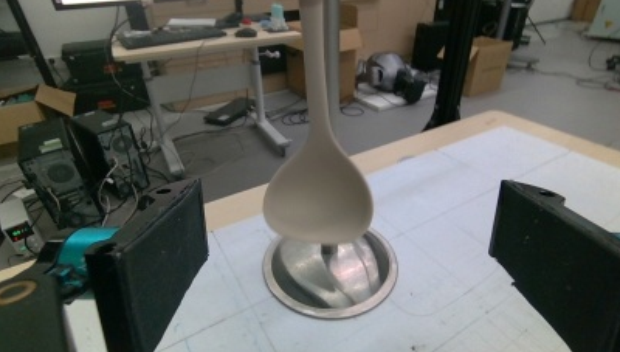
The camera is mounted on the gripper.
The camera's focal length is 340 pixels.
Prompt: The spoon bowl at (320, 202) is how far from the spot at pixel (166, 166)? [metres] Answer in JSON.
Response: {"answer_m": 1.700}

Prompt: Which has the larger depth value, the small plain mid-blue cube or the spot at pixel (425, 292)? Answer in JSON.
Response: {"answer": null}

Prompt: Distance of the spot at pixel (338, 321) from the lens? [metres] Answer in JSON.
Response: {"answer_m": 0.313}

